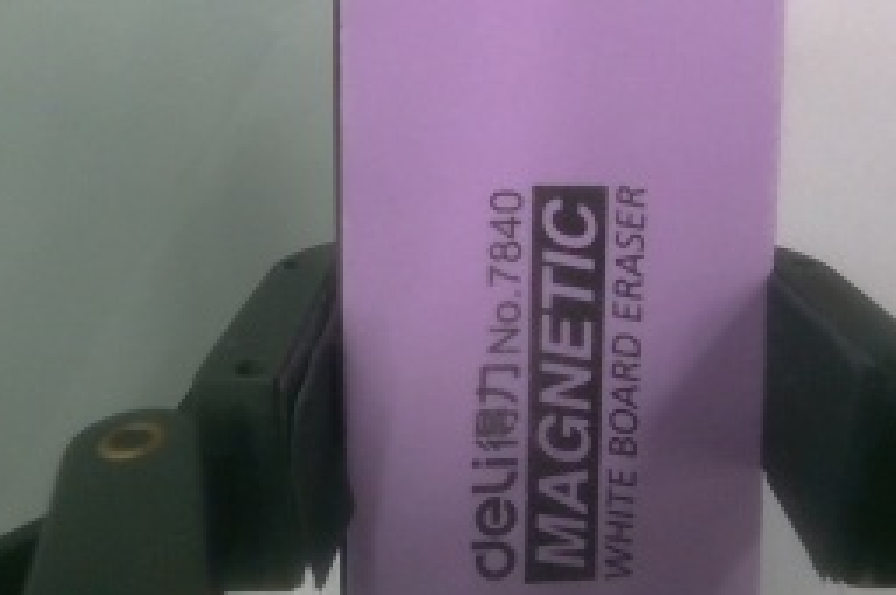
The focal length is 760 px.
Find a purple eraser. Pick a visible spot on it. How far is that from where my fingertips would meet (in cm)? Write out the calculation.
Where the fingertips would meet: at (534, 302), depth ≈ 11.4 cm
Purple eraser: at (565, 19), depth ≈ 7.8 cm
Forward = object depth − fingertip depth = 7.8 − 11.4 = -3.6 cm
Right of the fingertips ≈ 0.0 cm
Down from the fingertips ≈ -3.2 cm
Total distance = √(forward² + right² + down²) = √((-3.6)² + 0.0² + (-3.2)²) = 4.8 cm
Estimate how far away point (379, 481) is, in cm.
7.5
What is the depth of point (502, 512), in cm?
7.5
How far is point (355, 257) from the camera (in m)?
0.076
